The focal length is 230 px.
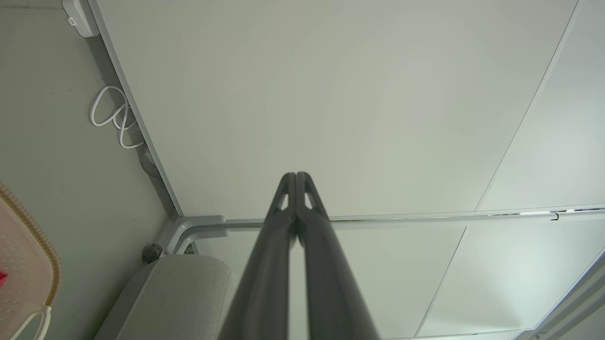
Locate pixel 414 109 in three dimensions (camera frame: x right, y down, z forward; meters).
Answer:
(0.332, -0.155, 0.679)

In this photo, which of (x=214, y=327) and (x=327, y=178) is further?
(x=327, y=178)

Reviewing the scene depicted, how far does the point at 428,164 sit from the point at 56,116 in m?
1.035

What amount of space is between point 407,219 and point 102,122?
3.495 feet

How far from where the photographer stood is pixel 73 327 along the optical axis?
0.502 metres

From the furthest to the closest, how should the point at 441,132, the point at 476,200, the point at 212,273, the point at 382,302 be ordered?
the point at 382,302 > the point at 476,200 > the point at 441,132 > the point at 212,273

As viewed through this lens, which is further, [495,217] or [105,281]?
[495,217]

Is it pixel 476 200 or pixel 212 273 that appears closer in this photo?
pixel 212 273

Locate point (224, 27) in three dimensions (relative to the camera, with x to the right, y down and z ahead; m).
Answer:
(-0.191, -0.331, 0.560)

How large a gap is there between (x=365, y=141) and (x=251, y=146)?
366 mm

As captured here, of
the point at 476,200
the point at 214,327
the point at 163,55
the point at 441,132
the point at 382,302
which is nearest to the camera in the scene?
the point at 214,327

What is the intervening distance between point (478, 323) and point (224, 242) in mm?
1635

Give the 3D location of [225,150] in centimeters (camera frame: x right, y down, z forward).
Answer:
(-24.9, -3.9, 74.8)

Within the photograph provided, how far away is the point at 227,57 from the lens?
0.597 metres

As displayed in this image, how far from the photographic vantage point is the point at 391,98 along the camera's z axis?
0.660 metres

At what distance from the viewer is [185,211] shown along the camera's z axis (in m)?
0.899

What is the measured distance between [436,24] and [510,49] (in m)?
0.224

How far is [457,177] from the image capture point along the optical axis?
31.95 inches

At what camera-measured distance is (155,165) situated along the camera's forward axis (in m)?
0.816

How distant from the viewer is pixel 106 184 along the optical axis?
637 millimetres

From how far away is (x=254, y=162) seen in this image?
774mm

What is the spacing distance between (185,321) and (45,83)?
622 mm

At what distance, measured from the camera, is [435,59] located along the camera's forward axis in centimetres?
60.3
